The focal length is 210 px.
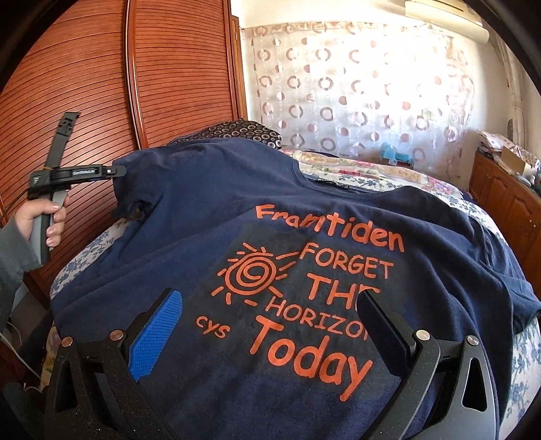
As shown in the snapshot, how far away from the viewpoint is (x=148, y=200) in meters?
0.286

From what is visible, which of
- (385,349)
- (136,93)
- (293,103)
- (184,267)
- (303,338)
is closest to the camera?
(385,349)

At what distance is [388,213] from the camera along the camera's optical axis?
26.0cm

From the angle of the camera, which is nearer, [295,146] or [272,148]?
[272,148]

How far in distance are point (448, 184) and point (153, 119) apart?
174.0cm

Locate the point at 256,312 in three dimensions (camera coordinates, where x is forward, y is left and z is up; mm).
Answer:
(176, 12, -71)

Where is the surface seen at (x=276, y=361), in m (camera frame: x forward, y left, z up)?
(0.137, -0.004, -0.098)

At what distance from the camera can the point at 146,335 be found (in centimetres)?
6.9

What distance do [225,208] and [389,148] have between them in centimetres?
192.2

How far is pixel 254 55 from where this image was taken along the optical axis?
170.5 cm

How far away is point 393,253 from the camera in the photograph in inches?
8.67

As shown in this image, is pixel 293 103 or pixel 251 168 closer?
pixel 251 168

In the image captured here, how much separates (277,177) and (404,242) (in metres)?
0.246

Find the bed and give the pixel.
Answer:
(81, 254)

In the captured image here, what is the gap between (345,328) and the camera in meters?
0.155

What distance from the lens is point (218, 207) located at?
0.317m

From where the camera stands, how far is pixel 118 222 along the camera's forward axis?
334 mm

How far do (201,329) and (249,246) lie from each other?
0.115 m
